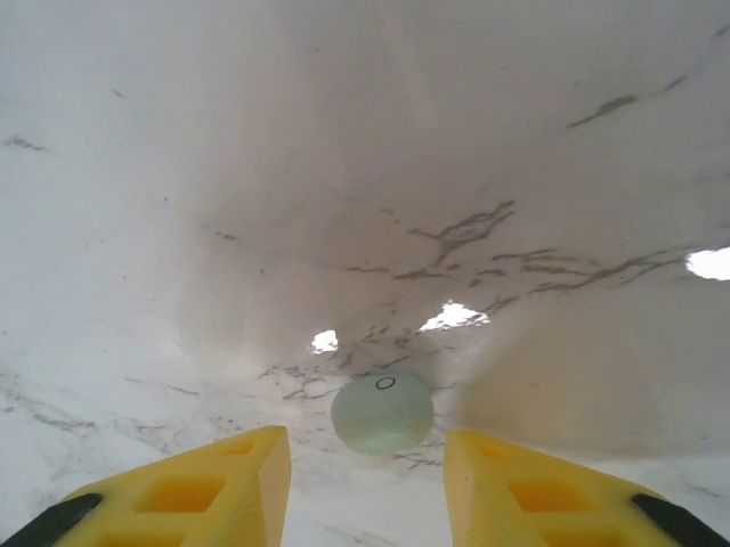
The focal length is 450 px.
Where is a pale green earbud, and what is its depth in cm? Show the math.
Pixel: (382, 414)
Edge pixels: (380, 374), (384, 454)
Apparent size = √((384 - 380)² + (454 - 374)²) = 80 px
Actual size ≈ 1.7 cm
Distance = focal length × actual size / apparent size = 450 × 1.7 / 80 = 9.6 cm
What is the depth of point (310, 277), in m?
0.091
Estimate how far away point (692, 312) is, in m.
0.071
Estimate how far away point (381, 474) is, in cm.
11.3
